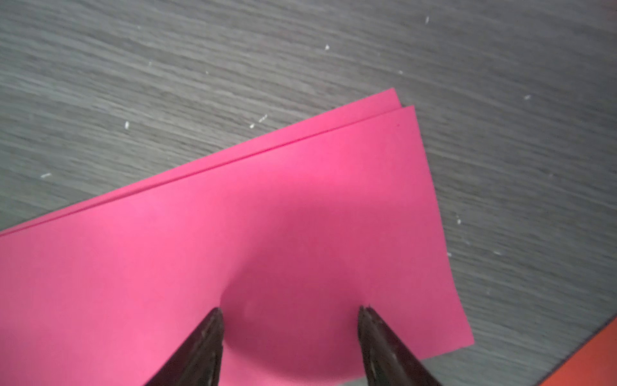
For the fingers to point straight at the pink paper at <303, 232>, how much horizontal and vertical travel is needed?
[a] 2 mm to the right, 34 mm down
[b] 2 mm to the right, 34 mm up
[b] 2 mm to the right, 34 mm up
Depth estimate for the pink paper at <303, 232>, please.
[a] 91 mm
[b] 43 mm
[a] 91 mm
